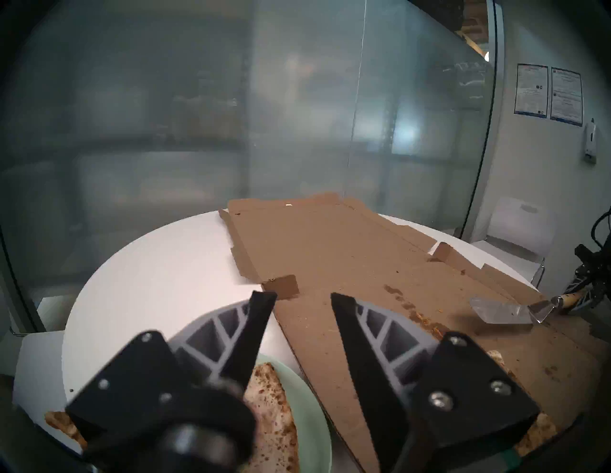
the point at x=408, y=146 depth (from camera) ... 118.0 centimeters
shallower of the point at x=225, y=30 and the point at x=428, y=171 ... the point at x=225, y=30
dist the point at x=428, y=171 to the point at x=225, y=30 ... 125.8 centimeters
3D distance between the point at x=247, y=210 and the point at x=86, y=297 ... 49.1 centimeters
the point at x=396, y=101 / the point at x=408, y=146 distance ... 24.8 centimeters
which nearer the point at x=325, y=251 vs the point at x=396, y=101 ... the point at x=325, y=251
